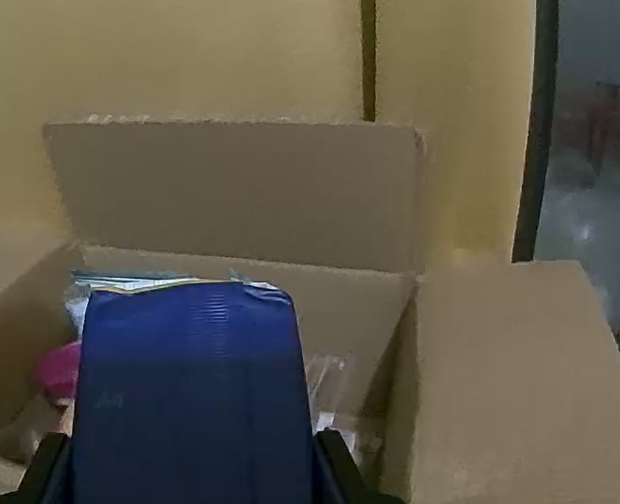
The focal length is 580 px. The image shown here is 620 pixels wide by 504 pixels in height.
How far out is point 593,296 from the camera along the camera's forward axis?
0.318m

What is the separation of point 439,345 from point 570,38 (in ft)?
1.305

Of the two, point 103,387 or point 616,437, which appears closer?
point 103,387

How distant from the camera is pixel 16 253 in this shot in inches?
16.02

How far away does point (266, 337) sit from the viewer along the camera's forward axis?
123mm

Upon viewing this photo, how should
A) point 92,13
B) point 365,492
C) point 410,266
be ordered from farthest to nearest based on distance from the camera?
point 410,266, point 92,13, point 365,492

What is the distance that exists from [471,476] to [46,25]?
0.364m

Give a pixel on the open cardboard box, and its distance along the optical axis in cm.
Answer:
[508,403], 25.4 cm

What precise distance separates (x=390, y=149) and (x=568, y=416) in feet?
0.604

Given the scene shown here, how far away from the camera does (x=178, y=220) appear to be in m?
0.404

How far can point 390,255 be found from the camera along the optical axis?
391 millimetres

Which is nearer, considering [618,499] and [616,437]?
[618,499]

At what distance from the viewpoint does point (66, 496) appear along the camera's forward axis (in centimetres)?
9.3

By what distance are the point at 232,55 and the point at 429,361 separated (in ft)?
0.707

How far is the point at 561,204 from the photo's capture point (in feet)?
1.966

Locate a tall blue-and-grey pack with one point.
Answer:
[190,487]

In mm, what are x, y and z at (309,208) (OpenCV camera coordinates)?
(0, -28, 380)

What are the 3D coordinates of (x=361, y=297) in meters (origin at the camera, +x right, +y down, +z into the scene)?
(0.037, 0.032, 0.410)

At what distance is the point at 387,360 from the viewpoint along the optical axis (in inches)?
16.75
